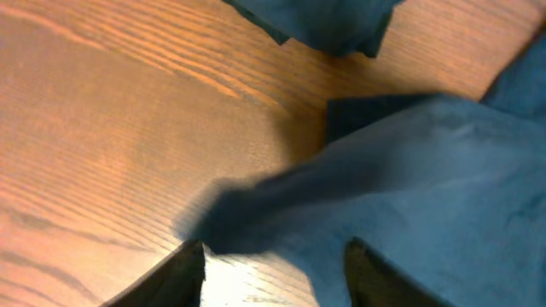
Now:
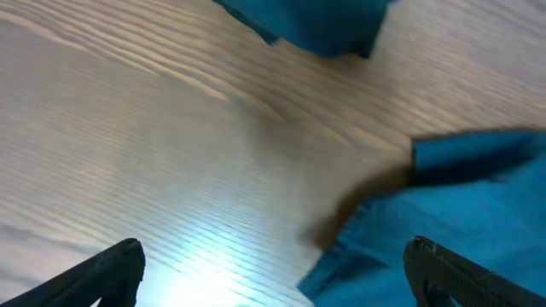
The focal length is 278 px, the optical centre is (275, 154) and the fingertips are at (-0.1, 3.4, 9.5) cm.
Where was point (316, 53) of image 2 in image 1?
[325, 52]
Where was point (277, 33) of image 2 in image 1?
[289, 33]
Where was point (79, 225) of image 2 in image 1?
[95, 215]
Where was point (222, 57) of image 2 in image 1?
[233, 56]
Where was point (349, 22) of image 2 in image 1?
[357, 22]
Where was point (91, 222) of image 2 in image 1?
[106, 212]
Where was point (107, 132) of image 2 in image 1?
[122, 126]
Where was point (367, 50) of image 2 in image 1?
[373, 50]
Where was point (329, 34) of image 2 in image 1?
[338, 34]
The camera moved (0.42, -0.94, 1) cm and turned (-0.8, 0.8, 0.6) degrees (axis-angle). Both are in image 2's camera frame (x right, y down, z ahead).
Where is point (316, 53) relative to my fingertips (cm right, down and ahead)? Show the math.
Match in image 1: (325, 52)
Lens distortion: small
Without the rotation = (325, 52) rotated by (0.8, -0.8, -0.6) degrees = (320, 47)
Disparity in y = 47 − 53 = -6 px, too small to triangulate
Depth by eye ≈ 24.8 cm
Right of the camera = (x − centre x) × depth ÷ focal length = (316 − 275) × 24.8 ÷ 278 = 3.7 cm
Down from the camera = (y − centre y) × depth ÷ focal length = (53 − 154) × 24.8 ÷ 278 = -9.0 cm
From the fingertips = (right, down, depth) − fingertips = (3.7, -9.0, 24.8) − (-0.1, 3.4, 9.5) = (3.8, -12.4, 15.3) cm
Would the fingertips close on that exact spot? no
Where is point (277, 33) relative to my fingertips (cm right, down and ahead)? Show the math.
Match in image 1: (289, 33)
Lens distortion: small
Without the rotation = (289, 33) rotated by (0.8, -0.8, -0.6) degrees = (284, 28)
Disparity in x = 284 − 277 = 7 px, too small to triangulate
Depth by eye ≈ 24.2 cm
Right of the camera = (x − centre x) × depth ÷ focal length = (277 − 275) × 24.2 ÷ 278 = 0.2 cm
Down from the camera = (y − centre y) × depth ÷ focal length = (33 − 154) × 24.2 ÷ 278 = -10.5 cm
From the fingertips = (right, down, depth) − fingertips = (0.2, -10.5, 24.2) − (-0.1, 3.4, 9.5) = (0.3, -13.9, 14.7) cm
Would the fingertips close on that exact spot? no
